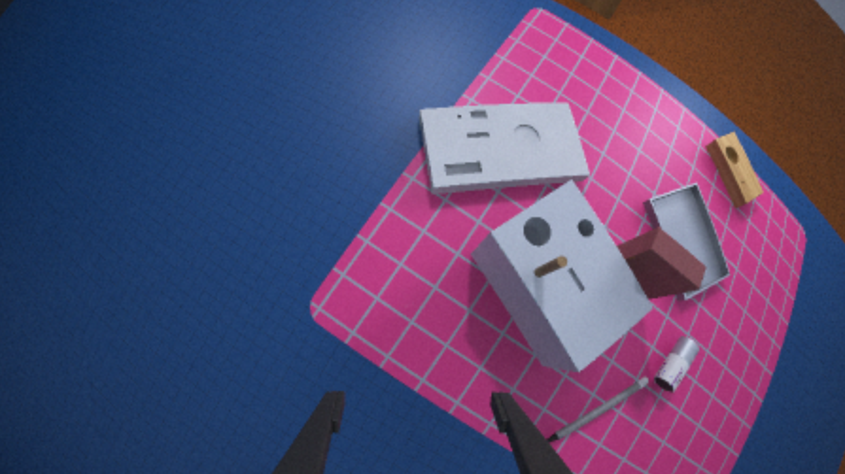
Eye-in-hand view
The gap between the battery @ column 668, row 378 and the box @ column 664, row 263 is 6.5 cm.
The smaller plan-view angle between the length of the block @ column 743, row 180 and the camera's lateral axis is 67 deg.
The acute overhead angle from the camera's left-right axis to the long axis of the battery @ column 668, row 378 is 47 deg.
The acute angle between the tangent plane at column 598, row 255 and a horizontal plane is 0 deg.
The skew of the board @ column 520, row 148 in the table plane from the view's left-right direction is 8 deg.
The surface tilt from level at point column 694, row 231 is 1 deg.
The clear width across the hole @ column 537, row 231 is 2.2 cm.
